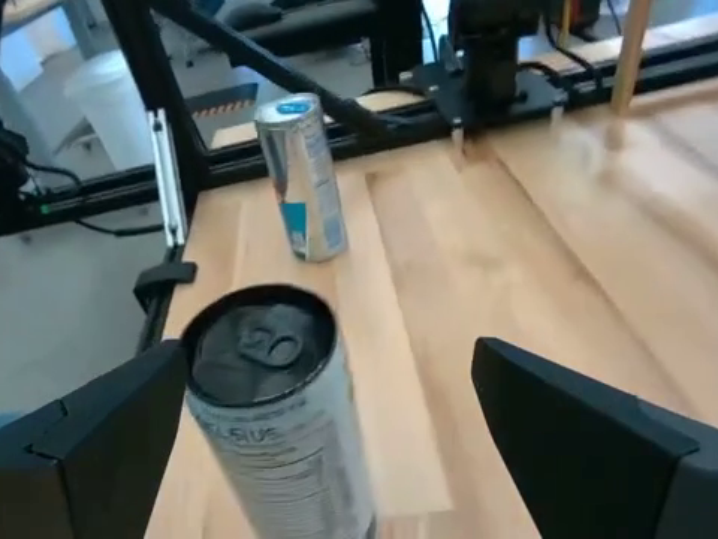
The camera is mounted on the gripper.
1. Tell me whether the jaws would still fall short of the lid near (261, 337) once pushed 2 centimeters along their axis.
Yes
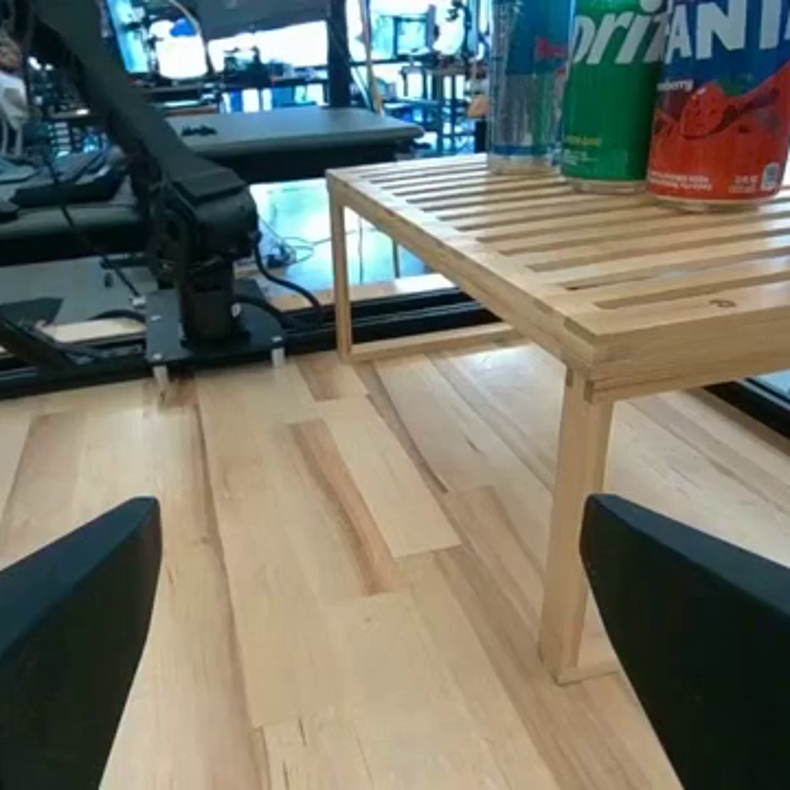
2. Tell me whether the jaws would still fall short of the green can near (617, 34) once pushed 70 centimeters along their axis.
No
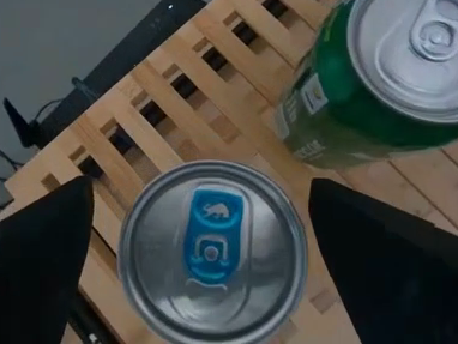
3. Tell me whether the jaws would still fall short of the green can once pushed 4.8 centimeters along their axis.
No
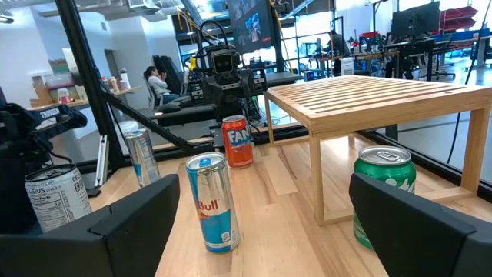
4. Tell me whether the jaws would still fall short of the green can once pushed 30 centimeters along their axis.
No
